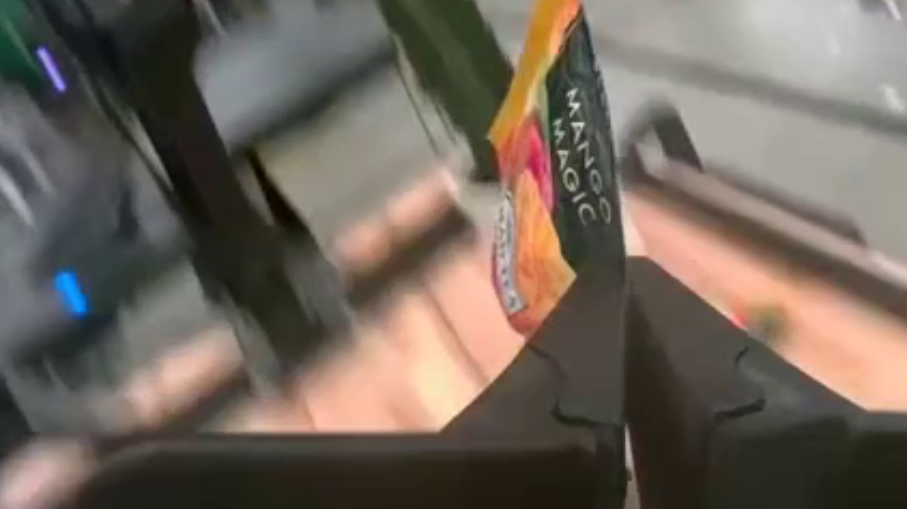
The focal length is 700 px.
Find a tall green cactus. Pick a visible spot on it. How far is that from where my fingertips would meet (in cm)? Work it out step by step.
Where the fingertips would meet: pixel (621, 288), depth ≈ 10.9 cm
Tall green cactus: pixel (433, 13), depth ≈ 50.0 cm
Forward = object depth − fingertip depth = 50.0 − 10.9 = 39.1 cm
Right of the fingertips ≈ -9.7 cm
Down from the fingertips ≈ -13.0 cm
Straight-line distance = √(forward² + right² + down²) = √(39.1² + (-9.7)² + (-13.0)²) = 42.3 cm
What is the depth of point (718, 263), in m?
0.594
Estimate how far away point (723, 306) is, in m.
0.552
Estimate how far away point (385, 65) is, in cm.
104.4
